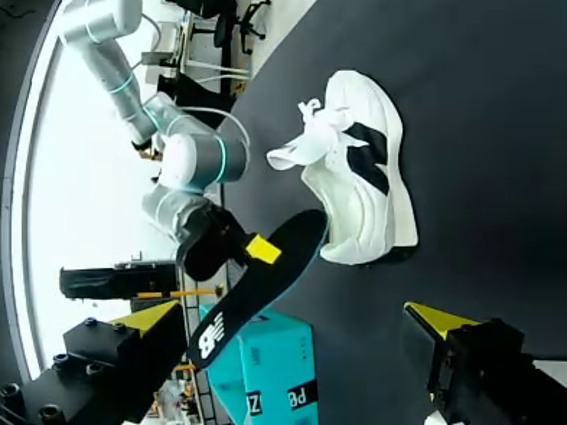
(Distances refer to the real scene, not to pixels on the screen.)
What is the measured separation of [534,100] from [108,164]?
352.6cm

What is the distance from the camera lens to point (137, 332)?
73 millimetres

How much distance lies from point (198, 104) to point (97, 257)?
1.97 m

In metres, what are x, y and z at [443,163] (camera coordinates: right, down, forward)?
(0.192, -0.057, 0.327)

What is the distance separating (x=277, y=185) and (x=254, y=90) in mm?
349

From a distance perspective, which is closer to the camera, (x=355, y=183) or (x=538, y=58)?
(x=538, y=58)

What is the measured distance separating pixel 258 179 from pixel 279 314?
0.37 metres

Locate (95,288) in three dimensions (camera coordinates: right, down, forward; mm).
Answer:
(-1490, 627, 2044)

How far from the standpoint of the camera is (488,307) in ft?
0.89

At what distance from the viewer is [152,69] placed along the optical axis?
3.25 meters

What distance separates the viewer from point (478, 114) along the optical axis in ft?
0.91

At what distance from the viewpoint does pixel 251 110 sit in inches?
35.47

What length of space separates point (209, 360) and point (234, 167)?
37.3cm

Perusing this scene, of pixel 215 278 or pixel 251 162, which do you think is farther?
pixel 215 278

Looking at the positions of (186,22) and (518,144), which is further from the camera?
(186,22)

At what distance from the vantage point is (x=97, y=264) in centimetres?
280.6

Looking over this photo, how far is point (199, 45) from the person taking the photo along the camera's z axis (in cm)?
343.6

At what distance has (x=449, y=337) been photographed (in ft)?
0.23

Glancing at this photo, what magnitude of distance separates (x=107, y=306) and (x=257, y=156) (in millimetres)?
2913

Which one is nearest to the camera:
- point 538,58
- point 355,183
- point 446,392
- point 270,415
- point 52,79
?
point 446,392

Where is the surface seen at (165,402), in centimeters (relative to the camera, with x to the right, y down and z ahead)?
(-136.4, 220.2, 281.5)

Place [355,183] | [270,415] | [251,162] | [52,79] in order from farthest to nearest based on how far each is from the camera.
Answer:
[52,79] → [251,162] → [270,415] → [355,183]

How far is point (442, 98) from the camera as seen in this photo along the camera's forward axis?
0.32 meters
